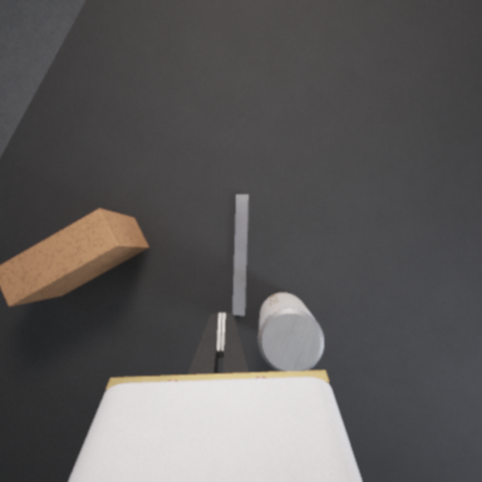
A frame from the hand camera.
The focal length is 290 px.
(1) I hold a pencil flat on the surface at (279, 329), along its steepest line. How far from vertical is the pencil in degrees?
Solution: 90 deg
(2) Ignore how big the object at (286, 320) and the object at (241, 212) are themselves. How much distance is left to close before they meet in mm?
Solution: 21 millimetres
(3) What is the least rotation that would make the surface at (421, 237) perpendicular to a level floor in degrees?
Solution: 90 deg
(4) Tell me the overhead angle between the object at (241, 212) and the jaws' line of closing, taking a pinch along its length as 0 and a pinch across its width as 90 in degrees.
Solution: 86 deg
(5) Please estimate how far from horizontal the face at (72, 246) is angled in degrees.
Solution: 0 deg
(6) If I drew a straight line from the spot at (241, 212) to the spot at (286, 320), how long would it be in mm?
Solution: 180 millimetres
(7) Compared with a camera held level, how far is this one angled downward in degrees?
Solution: 85 deg
